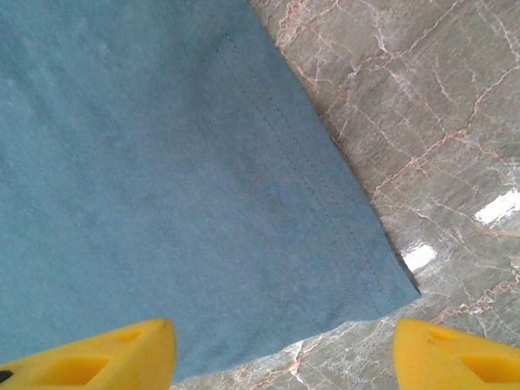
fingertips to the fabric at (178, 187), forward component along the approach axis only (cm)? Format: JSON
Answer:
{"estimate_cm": 7.1}
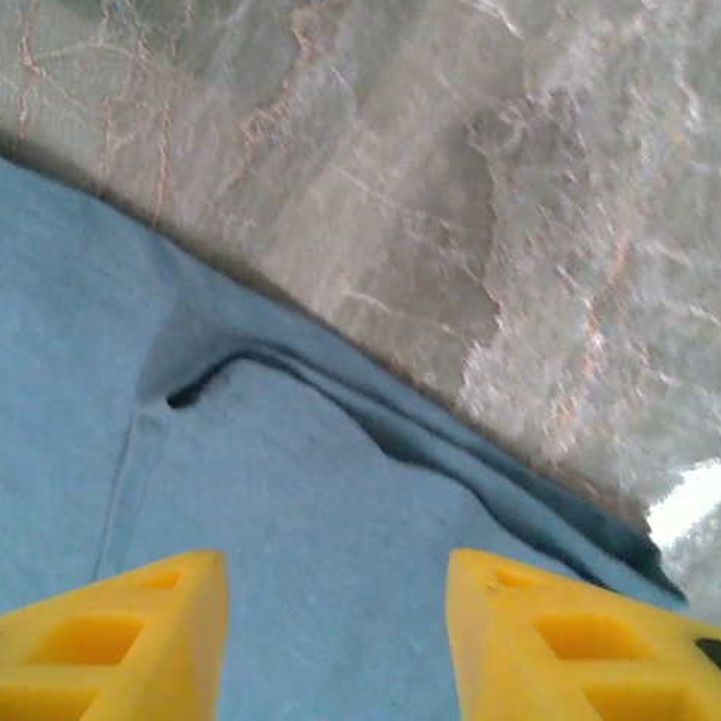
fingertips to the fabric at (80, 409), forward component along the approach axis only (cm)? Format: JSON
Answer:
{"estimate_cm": 7.4}
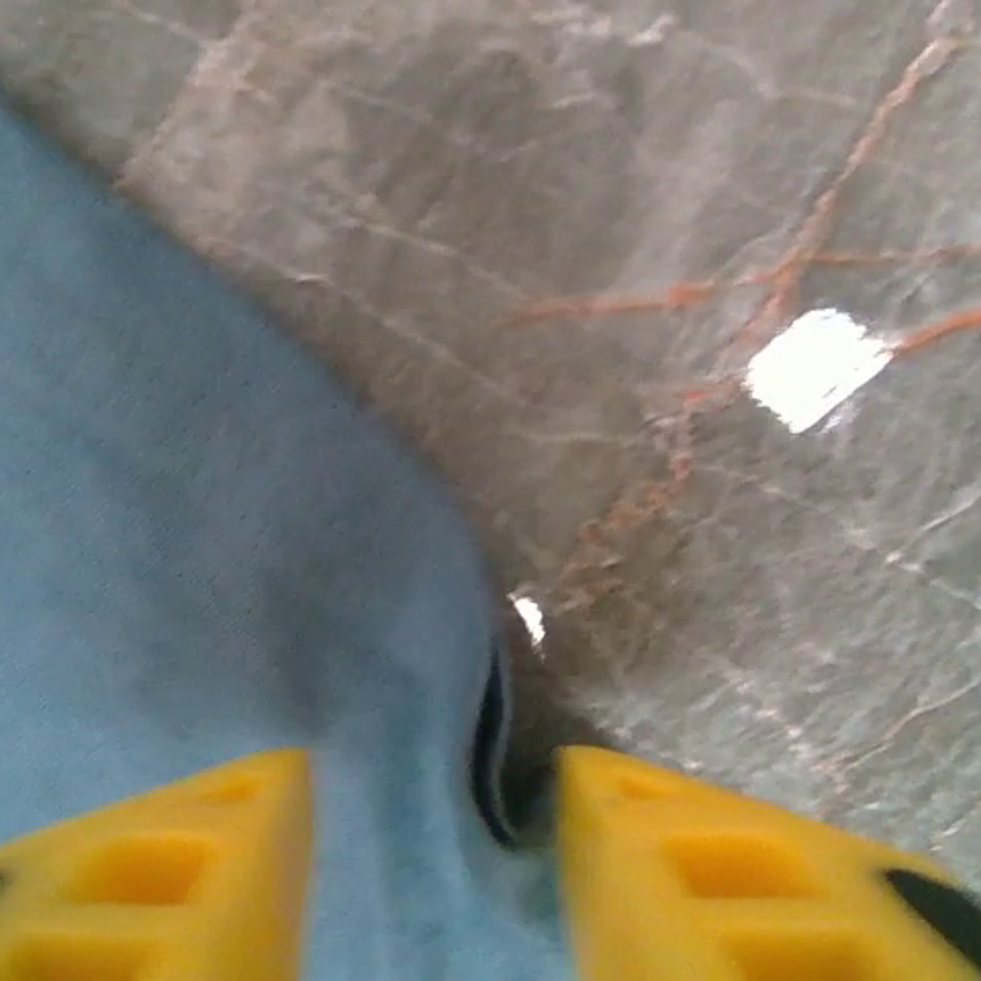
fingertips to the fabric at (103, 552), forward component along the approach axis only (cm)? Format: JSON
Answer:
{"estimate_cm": 1.5}
